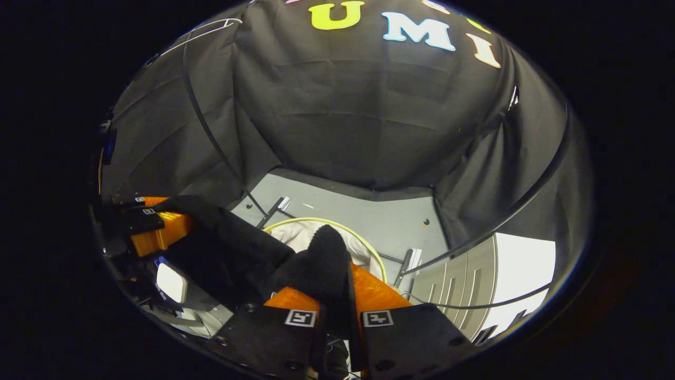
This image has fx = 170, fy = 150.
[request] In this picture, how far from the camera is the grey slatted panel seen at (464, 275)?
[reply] 11.1 in
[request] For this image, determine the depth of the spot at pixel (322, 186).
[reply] 43.6 in
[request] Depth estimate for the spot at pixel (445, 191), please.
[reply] 35.4 in
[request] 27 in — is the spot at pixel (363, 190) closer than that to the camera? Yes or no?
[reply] no
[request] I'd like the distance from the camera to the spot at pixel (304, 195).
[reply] 42.1 in
